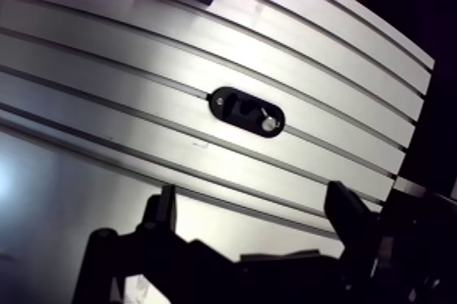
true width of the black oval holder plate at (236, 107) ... 4.3 cm
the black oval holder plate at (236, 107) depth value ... 36.7 cm
